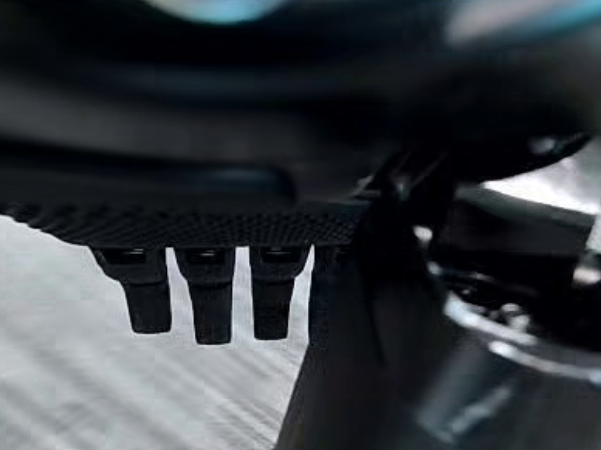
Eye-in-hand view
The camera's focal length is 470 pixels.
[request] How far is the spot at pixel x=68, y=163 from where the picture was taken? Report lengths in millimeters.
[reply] 64 millimetres
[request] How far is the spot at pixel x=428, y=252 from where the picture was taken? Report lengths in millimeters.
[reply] 63 millimetres
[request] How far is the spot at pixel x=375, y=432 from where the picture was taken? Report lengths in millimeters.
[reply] 63 millimetres
